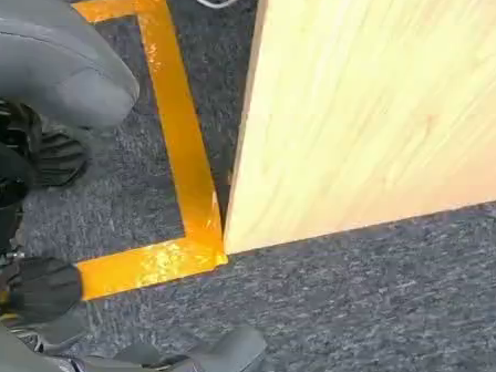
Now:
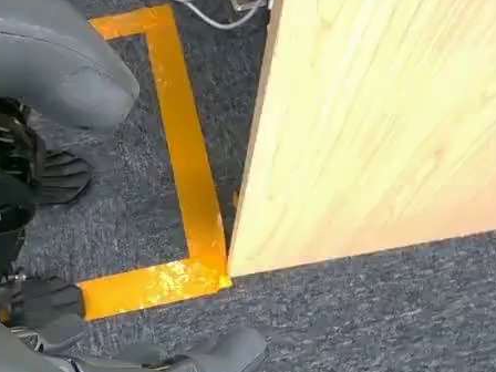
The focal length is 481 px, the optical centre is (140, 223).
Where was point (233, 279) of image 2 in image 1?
[228, 256]
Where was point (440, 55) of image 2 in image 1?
[428, 20]
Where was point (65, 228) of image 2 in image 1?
[62, 210]
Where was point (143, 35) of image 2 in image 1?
[135, 17]
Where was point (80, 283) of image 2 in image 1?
[77, 264]
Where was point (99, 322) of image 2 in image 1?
[97, 301]
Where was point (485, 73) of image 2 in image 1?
[473, 38]
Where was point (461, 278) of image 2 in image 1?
[453, 250]
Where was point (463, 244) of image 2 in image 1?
[455, 216]
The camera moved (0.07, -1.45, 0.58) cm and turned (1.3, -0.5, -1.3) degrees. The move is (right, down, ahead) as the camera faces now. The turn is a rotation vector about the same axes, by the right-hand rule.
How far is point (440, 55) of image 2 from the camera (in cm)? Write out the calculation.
In image 1: (428, 20)
Lens distortion: small
With the camera's turn undone = (428, 20) rotated by (-1.3, 0.5, 1.3) degrees = (435, 38)
Shift in y = 38 - 55 = -17 px
Pixels from centre = 38 - 223 = -185 px
Depth = (focal length · move down - pixels from centre · move ahead) / shift = (481 · (-1.45) - (-185) · 0.58) / (-17) = (-697.45 - (-107.3)) / (-17) = -590.15 / (-17) = 34.7 cm
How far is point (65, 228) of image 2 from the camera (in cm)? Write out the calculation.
In image 1: (62, 210)
Lens distortion: small
With the camera's turn undone = (62, 210) rotated by (-1.3, 0.5, 1.3) degrees = (67, 219)
Shift in y = 219 - 228 = -9 px, too small to triangulate
Depth ≈ 82.1 cm
